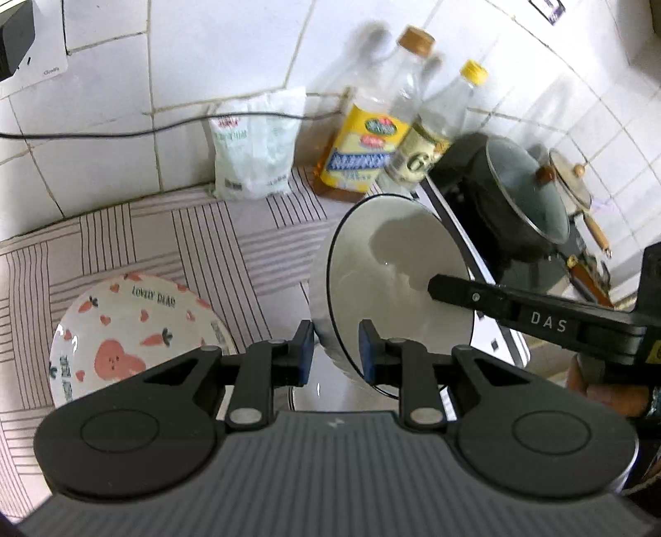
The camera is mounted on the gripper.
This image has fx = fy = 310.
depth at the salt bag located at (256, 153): 0.330 metres.
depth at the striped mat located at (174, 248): 0.350 metres.
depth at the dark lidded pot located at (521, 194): 0.506 metres.
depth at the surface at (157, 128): 0.279 metres.
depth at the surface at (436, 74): 0.383 metres.
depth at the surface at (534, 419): 0.052 metres.
